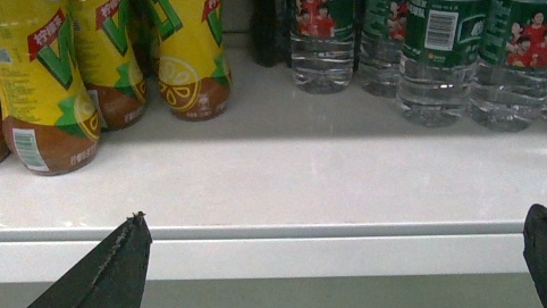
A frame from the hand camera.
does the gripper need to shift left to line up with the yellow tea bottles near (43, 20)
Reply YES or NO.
YES

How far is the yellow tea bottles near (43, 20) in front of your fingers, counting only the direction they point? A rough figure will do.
22 cm

